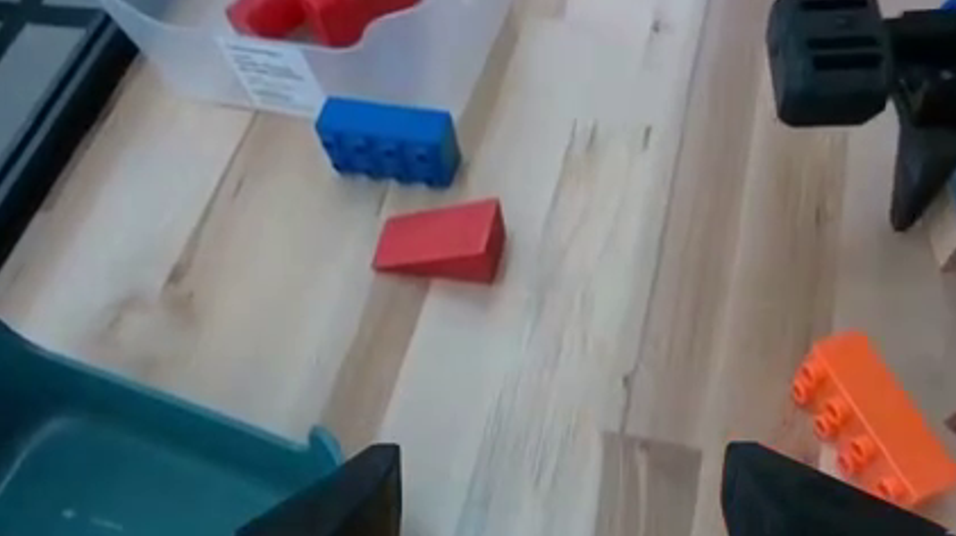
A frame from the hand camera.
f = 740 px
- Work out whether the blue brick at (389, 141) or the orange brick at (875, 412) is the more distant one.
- the blue brick
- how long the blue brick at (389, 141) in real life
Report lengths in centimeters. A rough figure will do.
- 7 centimeters
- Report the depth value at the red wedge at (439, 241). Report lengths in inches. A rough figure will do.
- 13 inches
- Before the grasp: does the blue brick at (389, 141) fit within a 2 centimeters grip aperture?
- no
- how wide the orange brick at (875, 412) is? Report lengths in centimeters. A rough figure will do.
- 3 centimeters
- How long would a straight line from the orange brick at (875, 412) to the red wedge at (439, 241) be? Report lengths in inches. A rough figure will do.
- 7 inches
